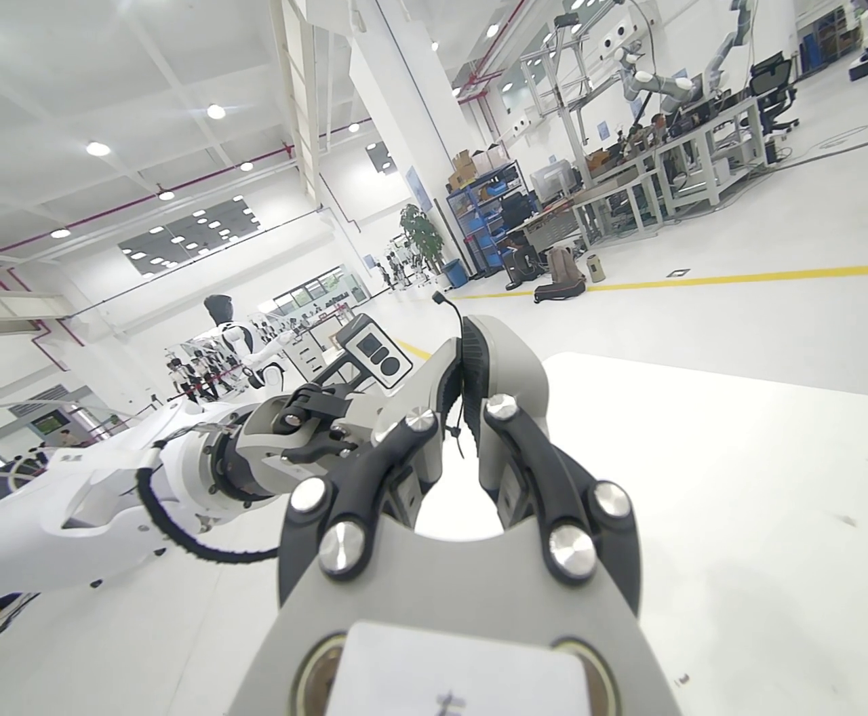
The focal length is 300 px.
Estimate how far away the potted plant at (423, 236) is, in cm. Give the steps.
Actual size ~ 114.1 cm
Opposite edges: (402, 209), (441, 258)
Size in pixels = sqrt((441 - 402)**2 + (258 - 209)**2) = 63 px
Distance from the camera = focal length * actual size / size in pixels = 300 * 114.1 / 63 = 543.3 cm
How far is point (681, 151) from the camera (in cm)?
340.3
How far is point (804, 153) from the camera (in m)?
3.340
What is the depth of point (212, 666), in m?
1.256
